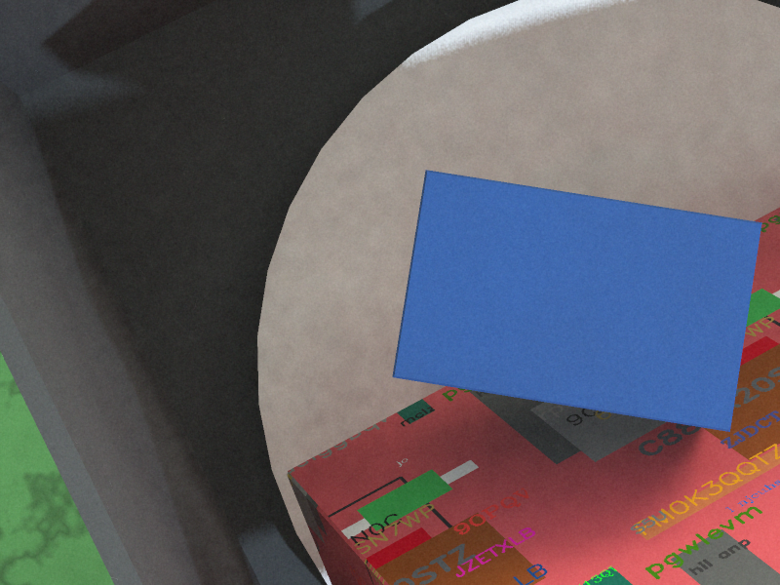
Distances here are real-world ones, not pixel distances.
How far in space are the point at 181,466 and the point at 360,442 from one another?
6.9cm

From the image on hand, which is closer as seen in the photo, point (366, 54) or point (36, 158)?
point (36, 158)

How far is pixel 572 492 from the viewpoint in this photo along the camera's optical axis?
47.2 cm

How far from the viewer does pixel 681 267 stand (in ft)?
1.431

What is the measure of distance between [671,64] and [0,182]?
236 millimetres

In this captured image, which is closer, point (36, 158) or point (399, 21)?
point (36, 158)

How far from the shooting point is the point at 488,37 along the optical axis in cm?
60.4

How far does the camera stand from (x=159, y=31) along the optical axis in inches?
24.59

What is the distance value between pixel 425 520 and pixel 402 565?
0.058 feet

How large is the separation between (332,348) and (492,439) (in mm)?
113

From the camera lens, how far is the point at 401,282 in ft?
2.008

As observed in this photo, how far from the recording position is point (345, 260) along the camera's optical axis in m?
0.605

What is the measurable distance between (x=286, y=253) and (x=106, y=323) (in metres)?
0.070

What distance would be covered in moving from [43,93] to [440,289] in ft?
0.771

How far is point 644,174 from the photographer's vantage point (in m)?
0.618

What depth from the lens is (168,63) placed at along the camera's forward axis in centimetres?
62.4

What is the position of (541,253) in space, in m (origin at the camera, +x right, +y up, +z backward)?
(0.036, 0.009, -0.437)

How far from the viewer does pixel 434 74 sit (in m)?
0.604

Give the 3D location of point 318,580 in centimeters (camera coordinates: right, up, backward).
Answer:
(-2.4, -9.5, -61.3)

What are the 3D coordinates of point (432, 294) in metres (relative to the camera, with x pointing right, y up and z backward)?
(0.010, -0.001, -0.438)
